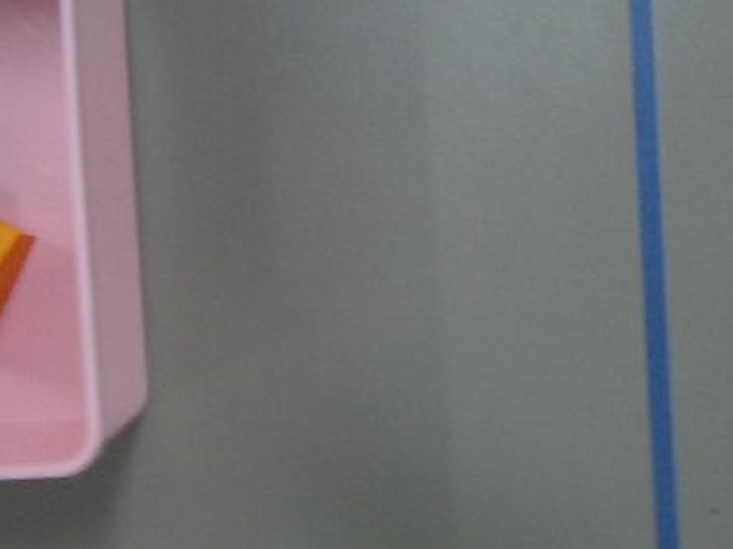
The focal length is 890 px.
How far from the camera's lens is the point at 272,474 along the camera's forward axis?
399 mm

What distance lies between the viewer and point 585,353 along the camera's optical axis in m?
0.401

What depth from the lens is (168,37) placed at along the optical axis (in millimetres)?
413

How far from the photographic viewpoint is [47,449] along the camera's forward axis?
331mm

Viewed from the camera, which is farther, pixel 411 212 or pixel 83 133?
pixel 411 212

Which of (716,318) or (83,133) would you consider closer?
(83,133)

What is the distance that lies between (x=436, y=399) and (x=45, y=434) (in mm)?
170

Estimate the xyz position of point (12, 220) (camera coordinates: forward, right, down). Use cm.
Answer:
(40.8, -16.4, -2.5)

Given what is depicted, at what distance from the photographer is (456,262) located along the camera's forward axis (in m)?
0.404

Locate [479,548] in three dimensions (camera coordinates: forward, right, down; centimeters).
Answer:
(39.6, 5.0, 12.2)

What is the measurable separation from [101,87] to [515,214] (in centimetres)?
18.6

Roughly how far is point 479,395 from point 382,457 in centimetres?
5.1

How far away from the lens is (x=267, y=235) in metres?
0.406

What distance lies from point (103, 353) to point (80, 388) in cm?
9.1

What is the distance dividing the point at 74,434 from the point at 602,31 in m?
0.291

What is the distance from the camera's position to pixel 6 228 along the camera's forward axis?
387 millimetres

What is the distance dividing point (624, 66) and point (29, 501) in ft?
1.097

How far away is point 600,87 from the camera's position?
40.8cm

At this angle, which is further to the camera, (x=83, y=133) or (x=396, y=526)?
(x=396, y=526)

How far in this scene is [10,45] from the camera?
0.414 metres

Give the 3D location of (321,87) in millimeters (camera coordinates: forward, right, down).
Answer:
(410, -21, -85)
